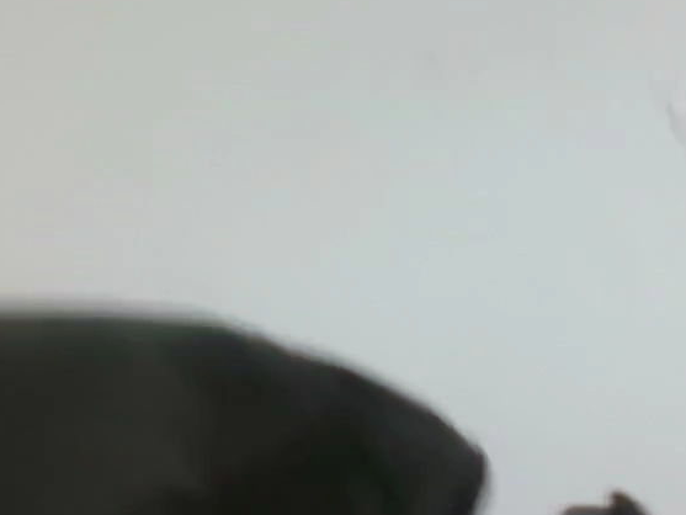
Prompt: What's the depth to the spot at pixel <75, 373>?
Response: 0.25 metres.

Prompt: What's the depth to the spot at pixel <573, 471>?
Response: 0.25 metres.

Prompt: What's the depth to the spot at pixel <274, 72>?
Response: 0.26 metres.

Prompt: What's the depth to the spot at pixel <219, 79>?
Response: 0.26 metres.

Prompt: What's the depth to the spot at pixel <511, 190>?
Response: 0.26 metres.

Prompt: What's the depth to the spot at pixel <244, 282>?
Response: 0.25 metres.

